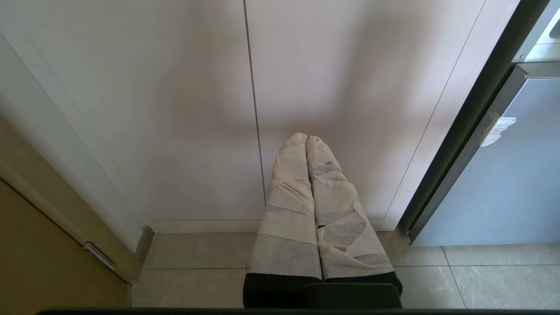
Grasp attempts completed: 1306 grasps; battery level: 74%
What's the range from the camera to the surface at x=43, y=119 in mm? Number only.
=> 629
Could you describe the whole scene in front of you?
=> My gripper's two fingers, wrapped in pale tape, point toward tall white panels with a dark seam between them. Below is a tiled floor, with a brown wooden panel on the left. On the right is a grey panel with a torn white patch on it.
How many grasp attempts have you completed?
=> 1306 grasps
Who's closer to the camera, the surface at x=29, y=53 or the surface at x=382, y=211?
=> surface at x=29, y=53
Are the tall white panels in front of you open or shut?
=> The tall white panels are shut.
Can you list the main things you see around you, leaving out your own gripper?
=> White panels, tiled floor, brown wooden panel, grey panel
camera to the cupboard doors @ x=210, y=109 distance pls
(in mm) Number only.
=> 713
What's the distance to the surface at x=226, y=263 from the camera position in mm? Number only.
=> 1087
